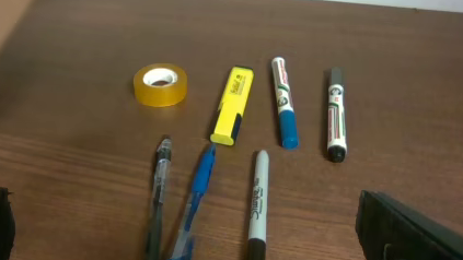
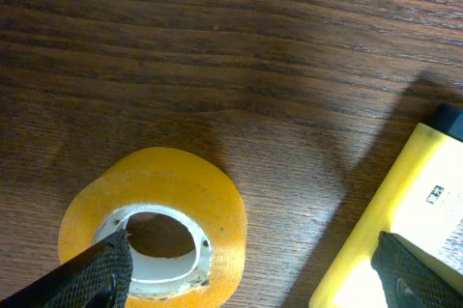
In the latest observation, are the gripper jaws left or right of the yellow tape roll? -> right
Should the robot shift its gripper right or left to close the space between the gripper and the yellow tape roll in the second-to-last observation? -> left
